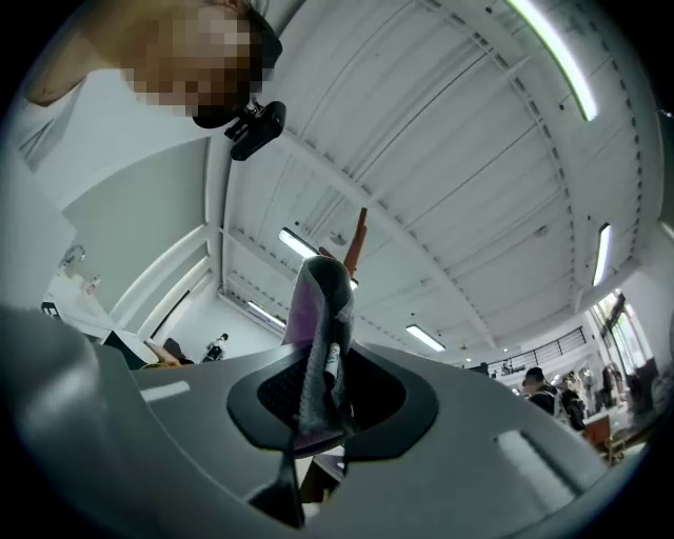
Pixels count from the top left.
the surface at (286, 221) depth estimate - 2.07 m
estimated depth of the surface at (364, 160) - 1.31 m
shallower of the surface at (479, 282) and the surface at (211, 336) - the surface at (479, 282)
lens-to-surface at (279, 220) distance - 2.09 m
the surface at (263, 203) camera range - 1.98 m
the surface at (364, 270) camera depth - 2.22 m
point-to-point distance the surface at (211, 336)–the surface at (286, 221) - 3.77 m
